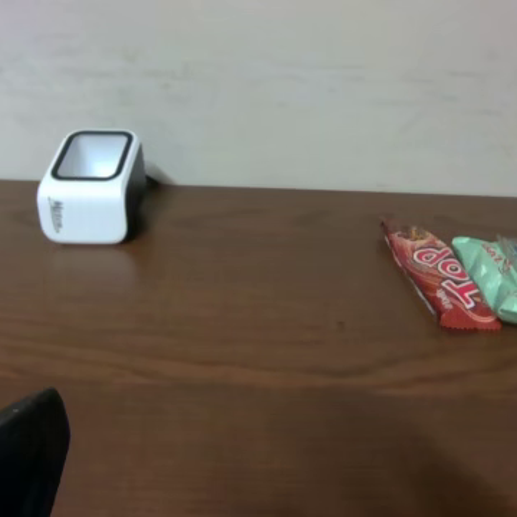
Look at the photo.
Prompt: In the left-right direction, how far is the mint-green packet at (511, 272) from the fingers?
1) left by 188 millimeters 2) right by 188 millimeters
Response: 2

Prompt: Give the lateral move that would center the gripper on the white barcode scanner at (92, 184).
1) left by 198 millimeters 2) right by 198 millimeters
Response: 1

Prompt: How far forward along the gripper's pointing direction does the mint-green packet at (511, 272) sit relative to the gripper's fingertips?
1) 542 millimeters 2) 1918 millimeters 3) 1019 millimeters 4) 288 millimeters
Response: 4

